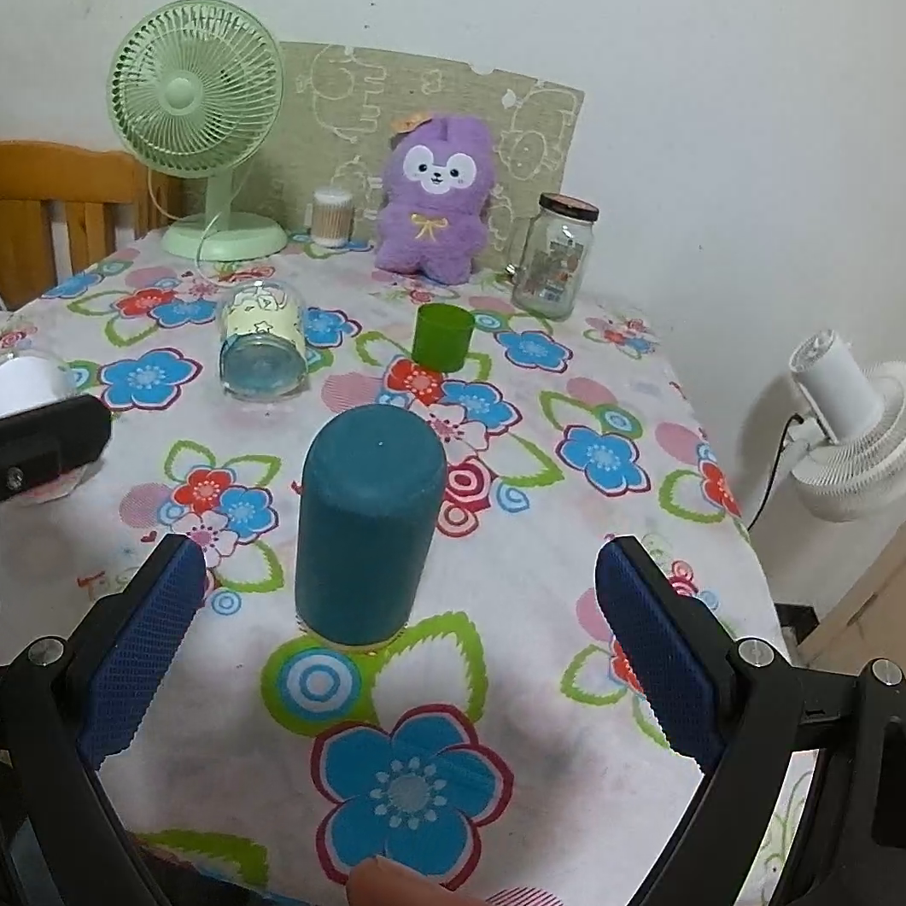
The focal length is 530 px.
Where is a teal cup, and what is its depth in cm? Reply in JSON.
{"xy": [367, 522], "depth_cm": 17.9}
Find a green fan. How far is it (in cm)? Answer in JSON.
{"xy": [199, 114], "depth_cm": 48.8}
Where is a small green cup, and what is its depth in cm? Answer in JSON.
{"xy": [442, 336], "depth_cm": 45.3}
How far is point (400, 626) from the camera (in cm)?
23.7
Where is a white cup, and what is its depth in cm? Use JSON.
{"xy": [15, 388], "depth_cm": 25.4}
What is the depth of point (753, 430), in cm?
79.8
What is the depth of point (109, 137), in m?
0.71
